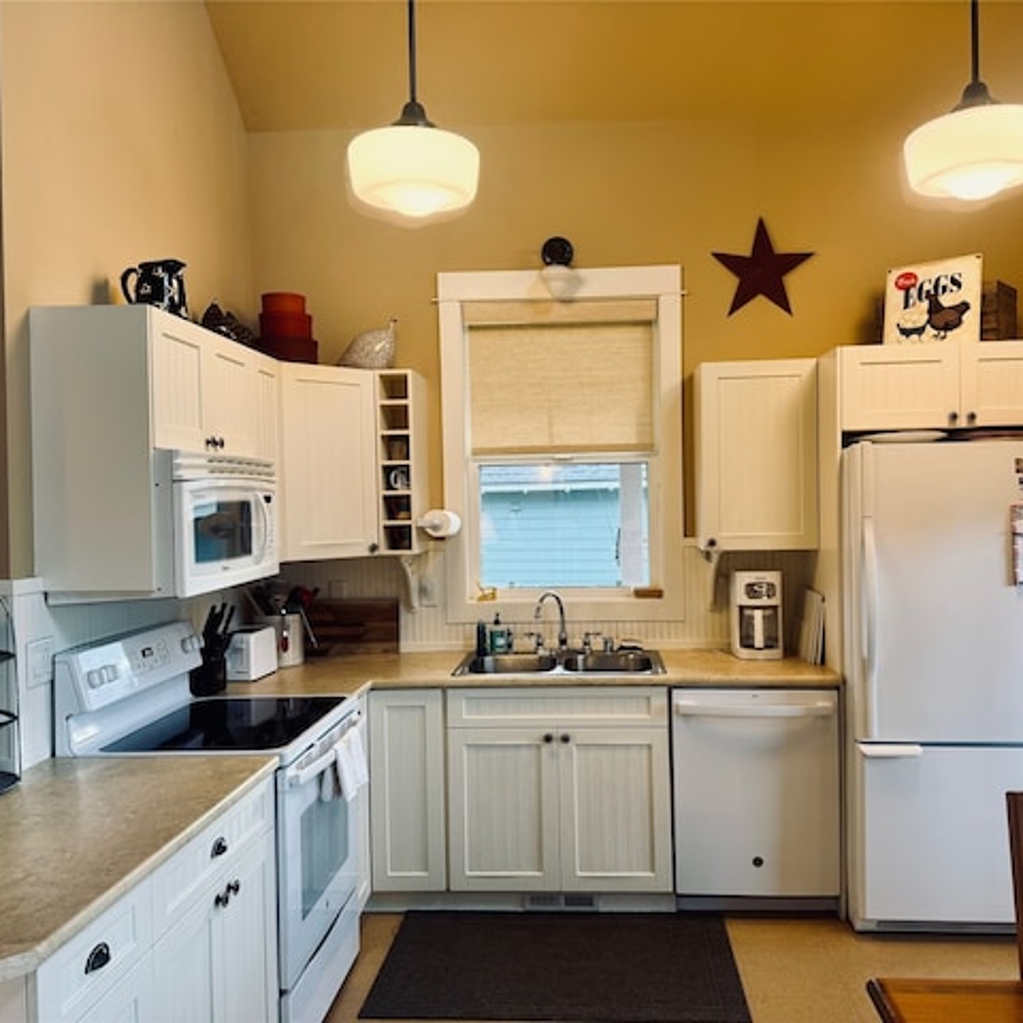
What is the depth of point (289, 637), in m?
3.248
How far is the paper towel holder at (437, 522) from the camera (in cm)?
340.2
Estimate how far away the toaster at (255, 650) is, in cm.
300.6
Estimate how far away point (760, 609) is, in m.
3.205
